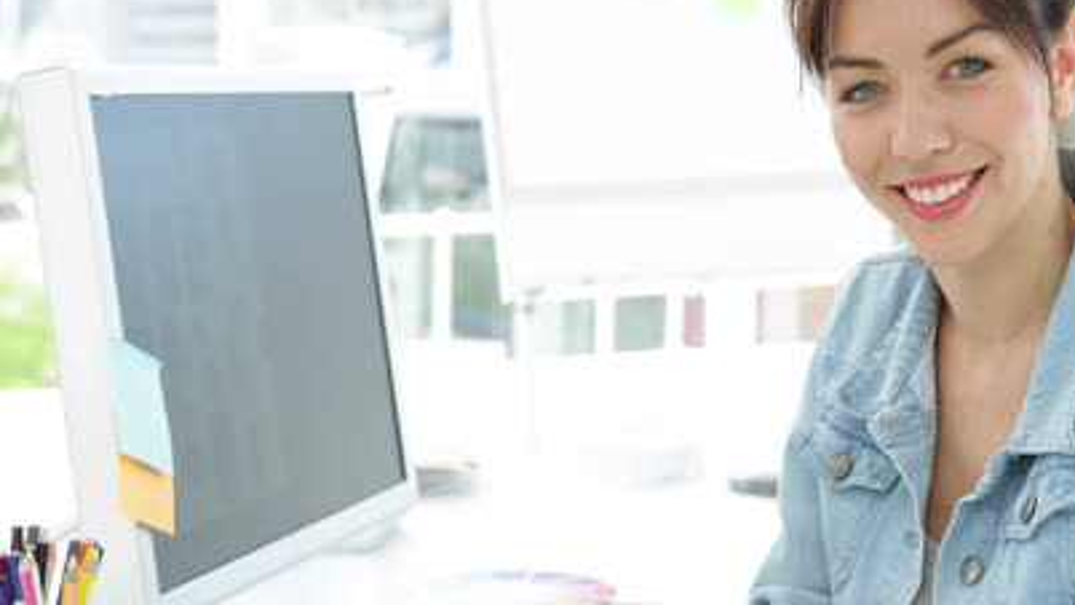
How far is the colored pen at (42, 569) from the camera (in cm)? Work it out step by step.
Opposite edges: (44, 541), (41, 592)
Actual span across the line of sight ≈ 3.1 cm
Span in pixels = √((44 - 41)² + (592 - 541)²) = 51 px
Focal length ≈ 1470 px
Distance from the camera = focal length × actual span / span in pixels = 1470 × 3.1 / 51 = 89.4 cm
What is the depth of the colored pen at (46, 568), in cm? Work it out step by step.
Opposite edges: (52, 541), (43, 604)
Actual span across the line of sight ≈ 3.9 cm
Span in pixels = √((52 - 43)² + (604 - 541)²) = 64 px
Distance from the camera = focal length × actual span / span in pixels = 1470 × 3.9 / 64 = 89.6 cm
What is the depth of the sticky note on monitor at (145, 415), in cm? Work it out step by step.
Opposite edges: (132, 343), (148, 466)
Actual span across the line of sight ≈ 7.9 cm
Span in pixels = √((148 - 132)² + (466 - 343)²) = 124 px
Distance from the camera = focal length × actual span / span in pixels = 1470 × 7.9 / 124 = 93.7 cm
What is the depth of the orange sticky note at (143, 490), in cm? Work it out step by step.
Opposite edges: (119, 455), (173, 533)
Actual span across the line of sight ≈ 6.0 cm
Span in pixels = √((173 - 119)² + (533 - 455)²) = 95 px
Distance from the camera = focal length × actual span / span in pixels = 1470 × 6.0 / 95 = 92.8 cm
